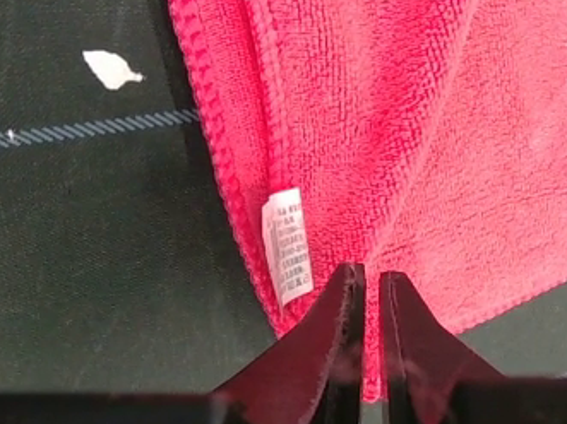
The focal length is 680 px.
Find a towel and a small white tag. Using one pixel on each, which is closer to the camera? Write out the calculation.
Towel: pixel (533, 29), depth ≈ 18.2 cm
Small white tag: pixel (283, 212), depth ≈ 15.5 cm
Comparison: 15.5 < 18.2
Closer: small white tag
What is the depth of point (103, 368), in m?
0.16
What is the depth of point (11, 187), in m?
0.14
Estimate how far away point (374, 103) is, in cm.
16.2
